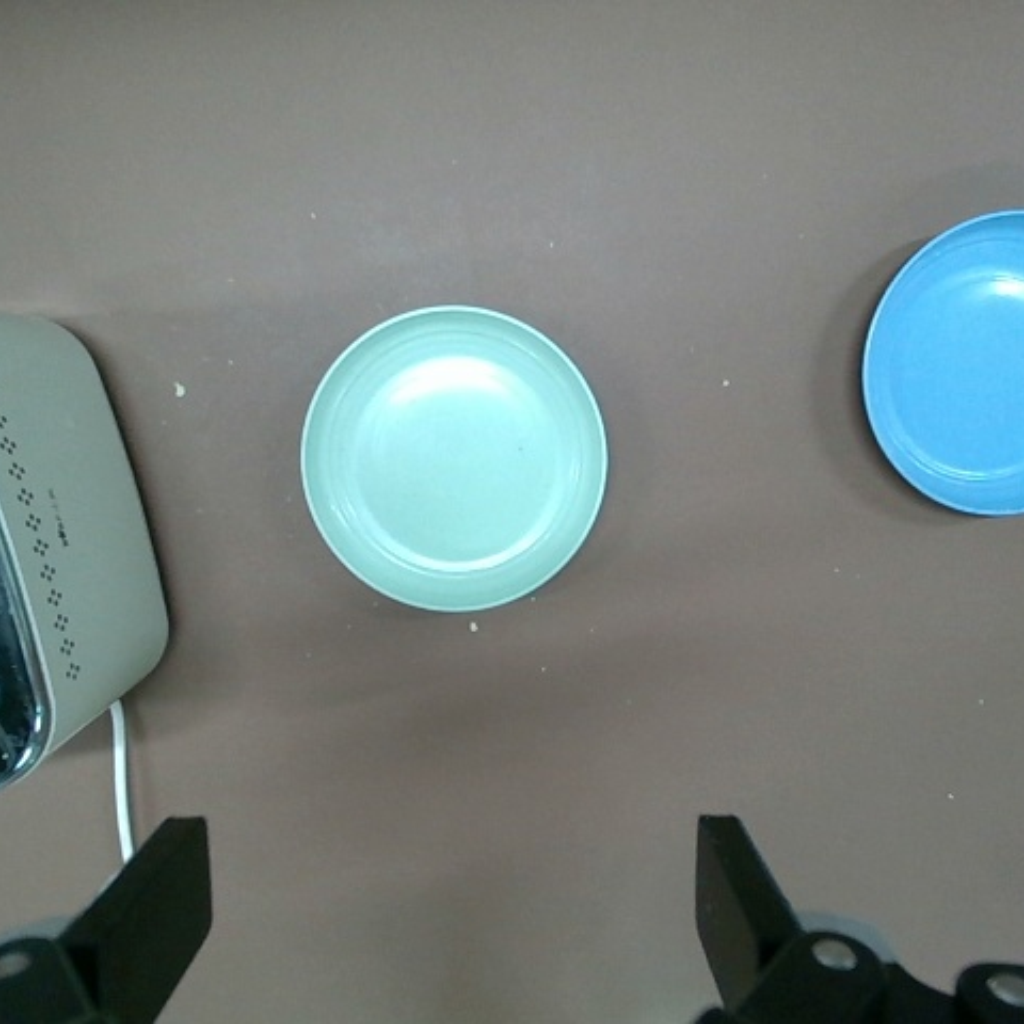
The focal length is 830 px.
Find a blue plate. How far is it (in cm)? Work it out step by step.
Position in the image: (1010, 342)
Edges: (1009, 212), (1009, 513)
Size in pixels = 513 − 212 = 301 px
Physical size ≈ 19.6 cm
Distance = focal length × physical size / size in pixels = 830 × 19.6 / 301 = 54.0 cm
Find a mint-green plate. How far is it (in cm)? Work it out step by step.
Position in the image: (451, 436)
Edges: (346, 351), (561, 567)
Size in pixels = √((561 − 346)² + (567 − 351)²) = 305 px
Physical size ≈ 19.9 cm
Distance = focal length × physical size / size in pixels = 830 × 19.9 / 305 = 54.2 cm
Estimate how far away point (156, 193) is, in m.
0.528
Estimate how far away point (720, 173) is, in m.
0.537
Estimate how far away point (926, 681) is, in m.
0.594
